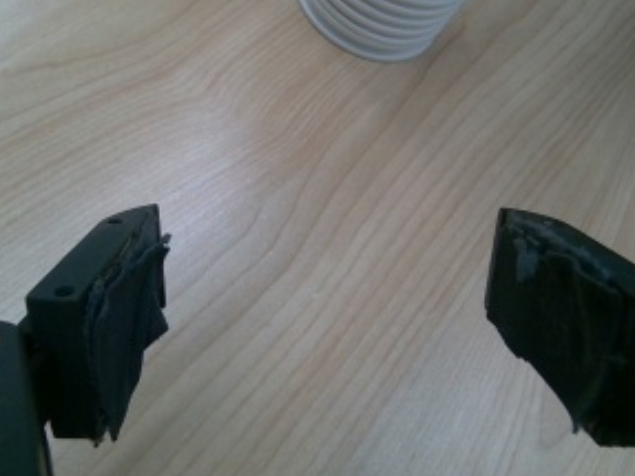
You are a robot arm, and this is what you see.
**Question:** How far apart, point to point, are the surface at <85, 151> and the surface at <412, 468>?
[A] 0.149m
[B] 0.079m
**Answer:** [A] 0.149m

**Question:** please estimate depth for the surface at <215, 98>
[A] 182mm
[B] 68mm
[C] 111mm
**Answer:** [A] 182mm

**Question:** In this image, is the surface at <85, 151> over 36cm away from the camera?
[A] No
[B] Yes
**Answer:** [A] No

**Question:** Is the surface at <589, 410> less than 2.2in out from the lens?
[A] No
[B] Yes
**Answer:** [A] No

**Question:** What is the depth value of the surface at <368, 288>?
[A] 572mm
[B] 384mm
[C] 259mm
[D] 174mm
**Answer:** [D] 174mm

